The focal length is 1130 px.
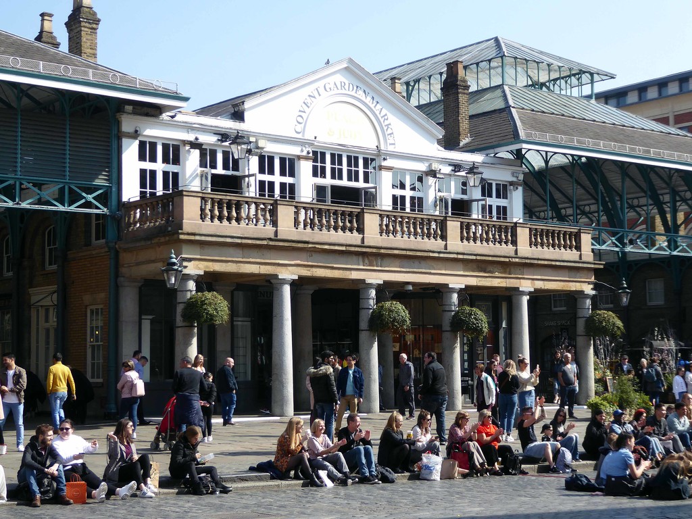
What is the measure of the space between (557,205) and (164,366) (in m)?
18.7

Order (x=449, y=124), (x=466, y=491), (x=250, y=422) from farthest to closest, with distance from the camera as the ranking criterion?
(x=449, y=124) > (x=250, y=422) > (x=466, y=491)

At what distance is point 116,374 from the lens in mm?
26844

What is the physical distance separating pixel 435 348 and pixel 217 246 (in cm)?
1037

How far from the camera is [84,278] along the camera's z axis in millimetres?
28562

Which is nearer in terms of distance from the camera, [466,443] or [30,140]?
[466,443]

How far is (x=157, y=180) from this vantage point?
2802 centimetres

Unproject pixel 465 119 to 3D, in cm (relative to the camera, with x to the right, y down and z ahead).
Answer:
(395, -462, 3753)

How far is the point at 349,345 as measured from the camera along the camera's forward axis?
32.8 metres

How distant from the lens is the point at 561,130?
37.1 m

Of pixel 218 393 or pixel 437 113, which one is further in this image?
pixel 437 113

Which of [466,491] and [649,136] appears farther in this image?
[649,136]

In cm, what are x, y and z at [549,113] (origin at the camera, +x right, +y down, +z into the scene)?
(698, -500, 3897)

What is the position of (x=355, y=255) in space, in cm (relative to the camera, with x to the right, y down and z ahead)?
(24, -9, 2802)

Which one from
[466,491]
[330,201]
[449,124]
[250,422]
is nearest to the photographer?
[466,491]

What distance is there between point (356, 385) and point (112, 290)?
7287 millimetres

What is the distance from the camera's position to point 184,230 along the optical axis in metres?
25.0

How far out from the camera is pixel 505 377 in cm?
2119

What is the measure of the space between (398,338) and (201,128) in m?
9.16

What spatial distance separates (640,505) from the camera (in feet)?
48.5

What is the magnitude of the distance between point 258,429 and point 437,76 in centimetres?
2591

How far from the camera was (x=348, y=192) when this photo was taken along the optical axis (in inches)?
1260

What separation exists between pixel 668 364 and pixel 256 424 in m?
18.2
